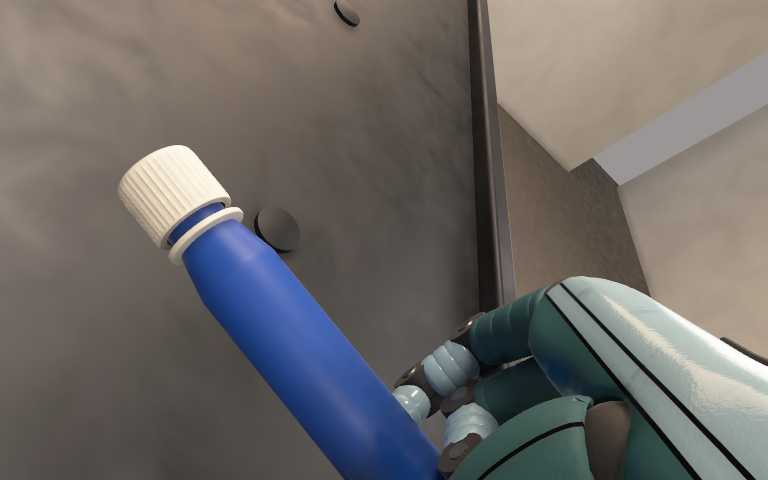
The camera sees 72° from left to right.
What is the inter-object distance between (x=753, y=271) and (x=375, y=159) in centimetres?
364.1

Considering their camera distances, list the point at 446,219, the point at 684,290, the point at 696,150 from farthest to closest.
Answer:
1. the point at 696,150
2. the point at 684,290
3. the point at 446,219

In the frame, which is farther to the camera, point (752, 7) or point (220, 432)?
point (752, 7)

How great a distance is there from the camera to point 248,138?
31.7cm

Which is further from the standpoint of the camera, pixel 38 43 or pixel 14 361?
pixel 38 43

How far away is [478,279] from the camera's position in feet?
1.387

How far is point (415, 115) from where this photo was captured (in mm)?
489

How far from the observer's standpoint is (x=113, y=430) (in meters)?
0.193

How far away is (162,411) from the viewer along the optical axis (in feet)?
0.683

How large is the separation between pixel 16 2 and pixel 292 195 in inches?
6.40

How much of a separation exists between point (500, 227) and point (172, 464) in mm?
320

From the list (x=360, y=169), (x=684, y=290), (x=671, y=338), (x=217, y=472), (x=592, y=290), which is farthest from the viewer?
(x=684, y=290)

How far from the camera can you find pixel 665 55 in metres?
3.029

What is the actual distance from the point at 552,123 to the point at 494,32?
751 millimetres

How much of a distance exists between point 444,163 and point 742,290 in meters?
3.498

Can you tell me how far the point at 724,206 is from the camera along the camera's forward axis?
142.12 inches

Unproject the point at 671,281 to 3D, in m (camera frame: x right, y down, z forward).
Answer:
(1.975, 0.285, 3.614)

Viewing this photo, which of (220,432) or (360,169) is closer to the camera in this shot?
(220,432)

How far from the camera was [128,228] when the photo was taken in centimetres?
23.5

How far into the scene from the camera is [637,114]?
3.321m

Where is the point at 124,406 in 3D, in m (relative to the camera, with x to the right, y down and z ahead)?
(-0.098, 0.063, 0.200)

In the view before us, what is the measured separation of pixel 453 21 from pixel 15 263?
630 millimetres

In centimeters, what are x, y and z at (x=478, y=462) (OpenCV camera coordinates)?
(1.4, 3.4, 8.0)
